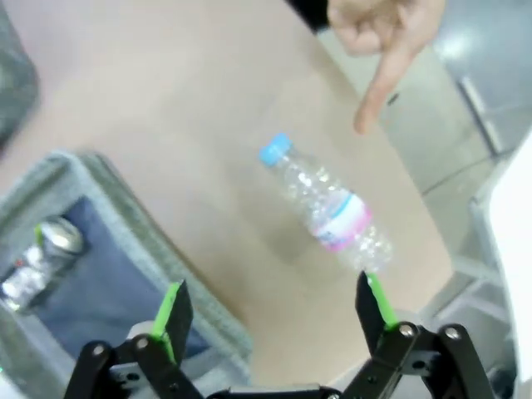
Estimate the bottle at (x=335, y=215)'s real width, not how big it looks in the image. I need it in cm.
5.1 centimetres
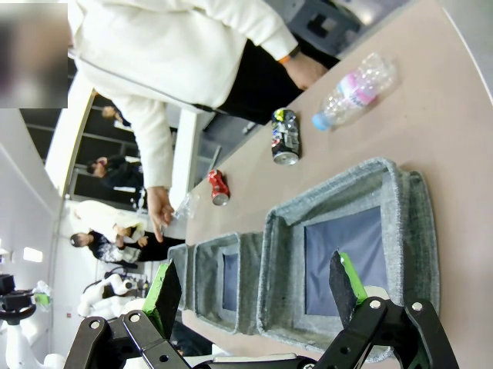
Estimate the dark can at (x=285, y=122)'s real width, not how big it looks in the image. I need it in cm.
5.5 centimetres
